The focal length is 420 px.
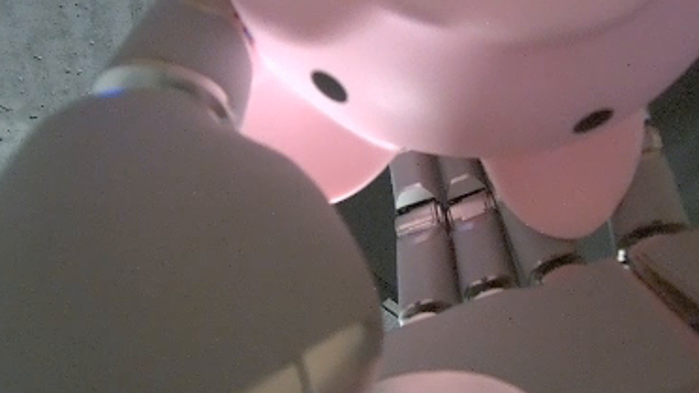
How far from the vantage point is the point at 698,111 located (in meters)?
0.431

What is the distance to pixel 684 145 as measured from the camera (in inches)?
17.70

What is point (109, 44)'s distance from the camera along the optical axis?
0.883 m

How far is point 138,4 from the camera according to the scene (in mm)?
887

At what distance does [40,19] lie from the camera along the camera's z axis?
801 mm
